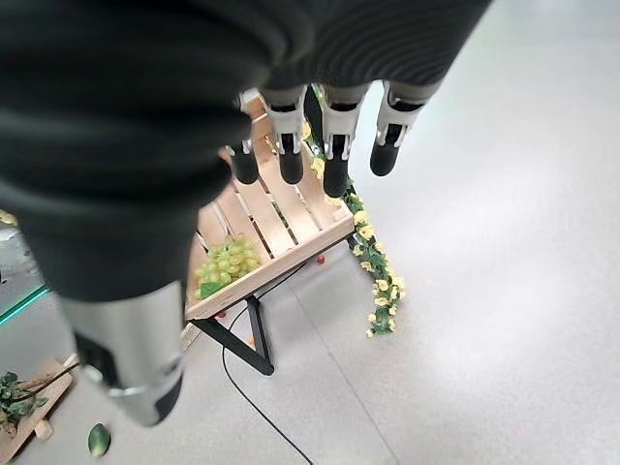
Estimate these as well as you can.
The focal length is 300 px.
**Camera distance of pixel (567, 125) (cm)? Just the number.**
107.8

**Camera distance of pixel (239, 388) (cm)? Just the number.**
102.5

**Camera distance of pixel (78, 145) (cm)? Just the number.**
4.7

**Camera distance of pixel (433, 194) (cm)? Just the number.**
116.2

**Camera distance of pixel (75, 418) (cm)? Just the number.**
130.8

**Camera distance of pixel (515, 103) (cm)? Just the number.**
125.5

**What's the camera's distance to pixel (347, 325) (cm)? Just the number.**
98.9

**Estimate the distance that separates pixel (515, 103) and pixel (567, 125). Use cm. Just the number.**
24.5

